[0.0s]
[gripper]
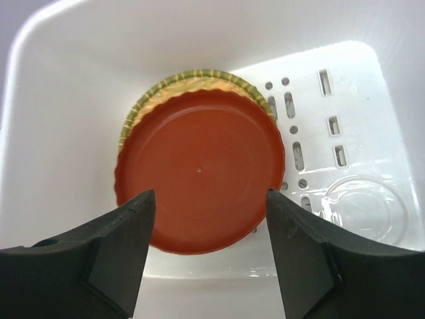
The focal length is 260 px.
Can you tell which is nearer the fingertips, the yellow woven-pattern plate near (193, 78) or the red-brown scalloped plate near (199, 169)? The red-brown scalloped plate.
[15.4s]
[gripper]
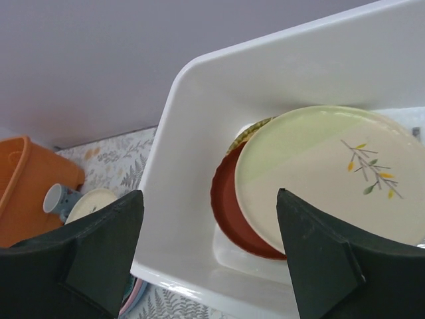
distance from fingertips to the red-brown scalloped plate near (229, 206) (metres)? Approx. 0.196 m.
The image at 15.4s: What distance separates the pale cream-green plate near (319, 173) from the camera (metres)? Approx. 0.311 m.
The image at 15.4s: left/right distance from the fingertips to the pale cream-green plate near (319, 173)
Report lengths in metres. 0.128 m to the right.
